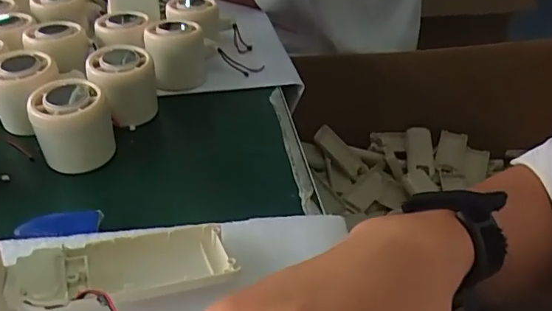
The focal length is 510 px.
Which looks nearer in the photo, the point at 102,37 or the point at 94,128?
the point at 94,128

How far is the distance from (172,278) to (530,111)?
0.79 metres

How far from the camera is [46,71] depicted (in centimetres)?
42.4

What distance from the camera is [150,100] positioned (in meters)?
0.45

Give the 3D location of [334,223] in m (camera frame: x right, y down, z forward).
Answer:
(0.037, 0.043, 0.317)

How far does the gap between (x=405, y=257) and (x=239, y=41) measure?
0.44m

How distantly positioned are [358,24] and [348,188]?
0.27 metres

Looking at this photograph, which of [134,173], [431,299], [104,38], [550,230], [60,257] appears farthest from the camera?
[104,38]

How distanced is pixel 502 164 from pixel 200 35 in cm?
66.7

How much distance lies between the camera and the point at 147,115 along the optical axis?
0.46m

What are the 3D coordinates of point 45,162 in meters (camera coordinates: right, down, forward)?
(-0.179, 0.005, 0.395)

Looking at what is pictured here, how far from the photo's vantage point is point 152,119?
0.46 m

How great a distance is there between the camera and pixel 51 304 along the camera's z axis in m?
0.23

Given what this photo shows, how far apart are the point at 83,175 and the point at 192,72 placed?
0.515ft

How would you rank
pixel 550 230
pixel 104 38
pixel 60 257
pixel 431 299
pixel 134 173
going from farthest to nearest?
1. pixel 104 38
2. pixel 134 173
3. pixel 550 230
4. pixel 60 257
5. pixel 431 299

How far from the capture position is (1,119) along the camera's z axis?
0.43 meters

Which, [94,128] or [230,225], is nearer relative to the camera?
[230,225]

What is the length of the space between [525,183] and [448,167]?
519mm

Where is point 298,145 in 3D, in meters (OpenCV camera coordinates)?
(0.019, -0.009, 0.439)

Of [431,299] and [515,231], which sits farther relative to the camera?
[515,231]

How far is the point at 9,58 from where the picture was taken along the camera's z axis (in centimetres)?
43.1

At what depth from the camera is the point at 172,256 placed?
0.28 metres

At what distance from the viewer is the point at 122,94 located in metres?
0.43
